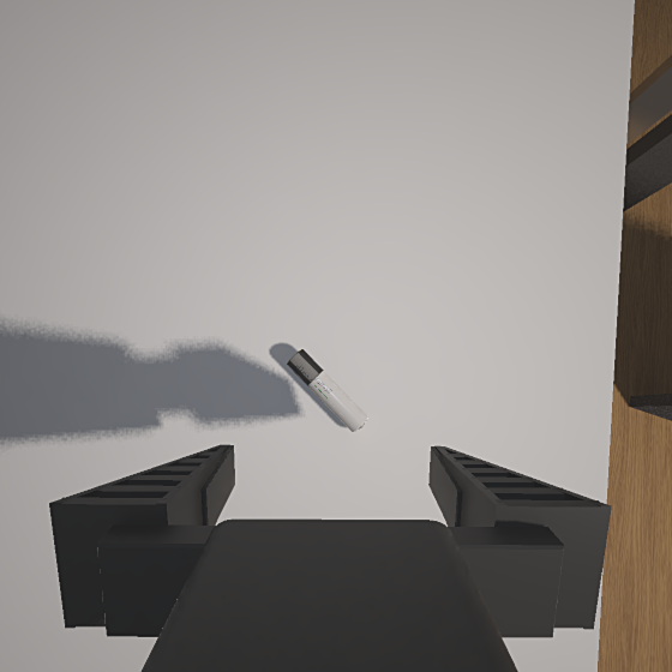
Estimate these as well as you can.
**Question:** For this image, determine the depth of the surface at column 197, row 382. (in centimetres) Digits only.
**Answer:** 15.2

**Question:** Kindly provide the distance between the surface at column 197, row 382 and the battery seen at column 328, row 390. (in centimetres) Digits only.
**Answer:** 6.0

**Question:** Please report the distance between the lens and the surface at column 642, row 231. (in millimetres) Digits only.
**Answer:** 1385

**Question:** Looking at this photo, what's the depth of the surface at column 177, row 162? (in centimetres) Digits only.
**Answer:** 17.7

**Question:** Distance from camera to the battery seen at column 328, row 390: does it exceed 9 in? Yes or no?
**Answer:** No

